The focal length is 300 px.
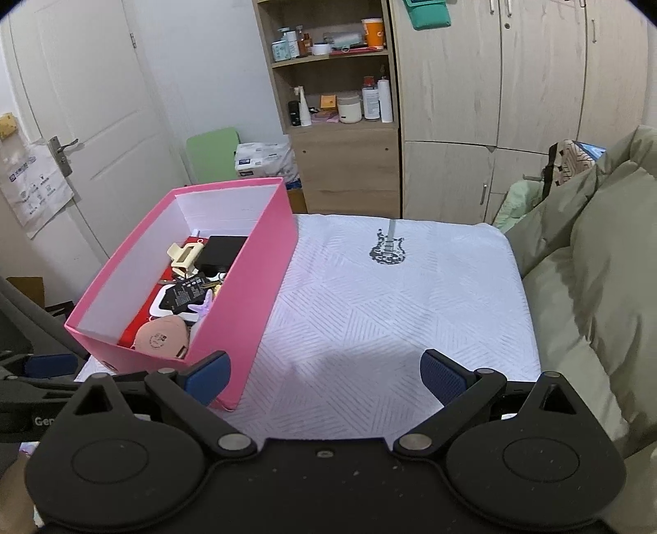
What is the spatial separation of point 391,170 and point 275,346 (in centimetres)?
104.2

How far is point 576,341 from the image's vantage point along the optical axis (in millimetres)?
259

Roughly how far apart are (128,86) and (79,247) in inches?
35.23

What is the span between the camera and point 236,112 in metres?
1.413

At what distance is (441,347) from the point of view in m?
0.294

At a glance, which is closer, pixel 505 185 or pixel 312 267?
pixel 312 267

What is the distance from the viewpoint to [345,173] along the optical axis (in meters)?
1.225

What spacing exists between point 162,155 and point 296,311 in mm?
1649

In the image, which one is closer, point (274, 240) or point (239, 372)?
point (239, 372)

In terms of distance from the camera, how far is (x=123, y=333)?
1.184 ft

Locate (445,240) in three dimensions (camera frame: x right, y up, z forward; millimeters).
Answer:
(166, 63, 407)

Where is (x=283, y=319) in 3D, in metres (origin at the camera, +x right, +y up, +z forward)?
(-0.049, -0.040, 0.347)

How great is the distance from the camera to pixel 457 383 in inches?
3.73

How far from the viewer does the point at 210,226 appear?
485 millimetres

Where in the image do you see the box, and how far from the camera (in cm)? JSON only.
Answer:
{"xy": [254, 287], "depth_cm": 31.6}

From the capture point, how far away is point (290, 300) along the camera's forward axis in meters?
0.366

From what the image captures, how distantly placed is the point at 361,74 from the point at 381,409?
1.322 m

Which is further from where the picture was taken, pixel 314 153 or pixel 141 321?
pixel 314 153

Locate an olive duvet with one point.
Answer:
(595, 267)

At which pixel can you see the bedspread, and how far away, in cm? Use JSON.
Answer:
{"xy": [390, 307], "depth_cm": 33.9}
